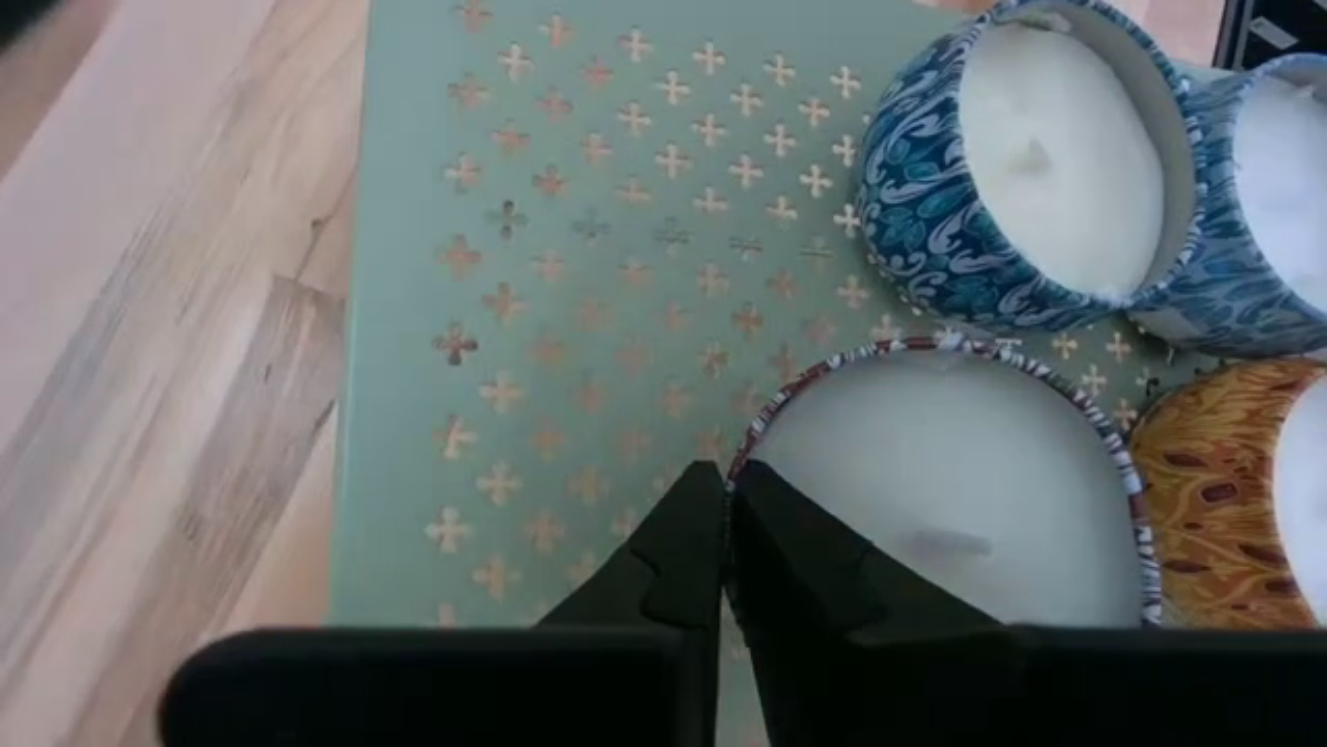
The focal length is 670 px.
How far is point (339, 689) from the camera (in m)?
0.035
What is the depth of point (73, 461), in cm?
23.1
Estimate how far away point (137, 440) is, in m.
0.237
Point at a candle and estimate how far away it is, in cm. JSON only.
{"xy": [934, 445], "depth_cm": 11.3}
